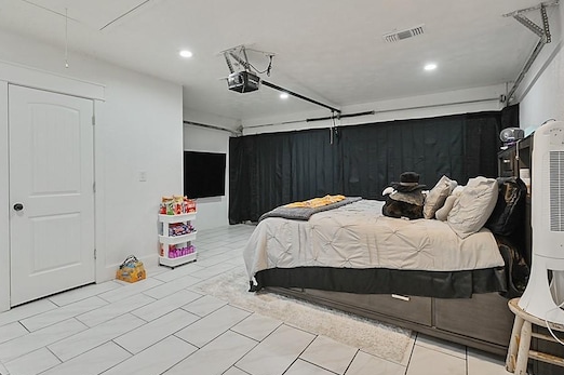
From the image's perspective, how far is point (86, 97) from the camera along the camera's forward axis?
128 inches

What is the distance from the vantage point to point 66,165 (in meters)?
3.13

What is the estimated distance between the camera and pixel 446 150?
519 cm

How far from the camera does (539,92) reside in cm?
324

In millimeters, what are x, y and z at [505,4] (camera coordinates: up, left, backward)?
(1448, -1754, -2503)

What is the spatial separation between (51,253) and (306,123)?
5.10 m

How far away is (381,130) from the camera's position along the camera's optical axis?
18.8 feet

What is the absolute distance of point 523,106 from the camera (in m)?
4.19

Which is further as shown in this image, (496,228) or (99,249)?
(99,249)

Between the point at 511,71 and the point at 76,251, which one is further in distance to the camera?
the point at 511,71

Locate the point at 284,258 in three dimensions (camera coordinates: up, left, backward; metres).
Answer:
(-0.69, -0.02, -3.00)

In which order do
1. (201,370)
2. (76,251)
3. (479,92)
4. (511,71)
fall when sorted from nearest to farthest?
1. (201,370)
2. (76,251)
3. (511,71)
4. (479,92)

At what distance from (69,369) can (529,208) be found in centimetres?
320

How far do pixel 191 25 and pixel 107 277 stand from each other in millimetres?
2950

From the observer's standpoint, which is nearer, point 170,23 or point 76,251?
point 170,23

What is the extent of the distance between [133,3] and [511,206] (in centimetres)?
315

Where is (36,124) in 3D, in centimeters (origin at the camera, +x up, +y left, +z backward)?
(63, 246, -287)

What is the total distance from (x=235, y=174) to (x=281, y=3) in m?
5.30

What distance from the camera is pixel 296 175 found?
6.75m

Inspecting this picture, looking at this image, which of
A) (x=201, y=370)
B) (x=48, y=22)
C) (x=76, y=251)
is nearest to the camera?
(x=201, y=370)

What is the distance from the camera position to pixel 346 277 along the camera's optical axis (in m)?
2.69

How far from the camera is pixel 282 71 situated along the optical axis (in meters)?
3.98

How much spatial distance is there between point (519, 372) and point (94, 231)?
385 cm
